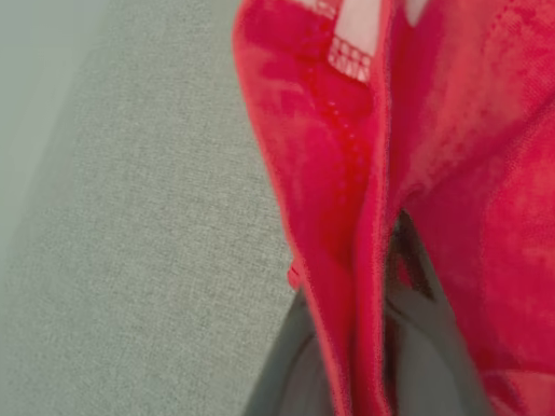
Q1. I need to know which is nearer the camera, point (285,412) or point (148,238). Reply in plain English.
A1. point (285,412)

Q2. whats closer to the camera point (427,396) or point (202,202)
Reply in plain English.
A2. Point (427,396), I think.

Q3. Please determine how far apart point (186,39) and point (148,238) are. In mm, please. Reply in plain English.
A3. It comes to 129 mm.

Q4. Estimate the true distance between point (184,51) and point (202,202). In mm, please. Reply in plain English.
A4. 113 mm

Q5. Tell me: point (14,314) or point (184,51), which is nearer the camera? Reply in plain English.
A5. Going with point (184,51).

